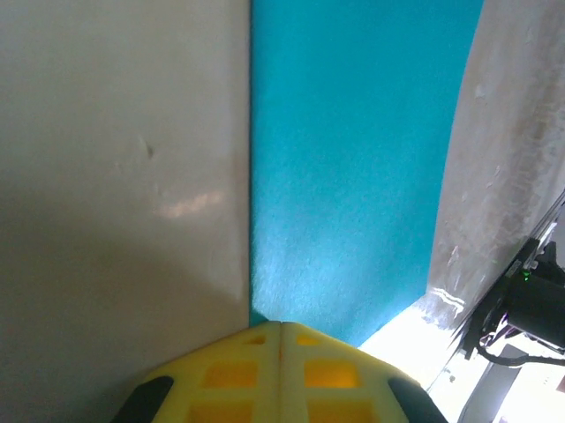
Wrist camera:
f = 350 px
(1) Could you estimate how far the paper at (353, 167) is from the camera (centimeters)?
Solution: Approximately 9.3 centimeters
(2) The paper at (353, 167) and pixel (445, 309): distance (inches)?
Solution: Approximately 7.3 inches
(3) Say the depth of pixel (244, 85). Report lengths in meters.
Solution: Approximately 0.060 meters
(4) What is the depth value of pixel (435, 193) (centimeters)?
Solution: Approximately 14.3 centimeters
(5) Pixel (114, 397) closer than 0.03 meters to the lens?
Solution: Nope
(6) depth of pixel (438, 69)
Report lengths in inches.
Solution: Approximately 4.2 inches
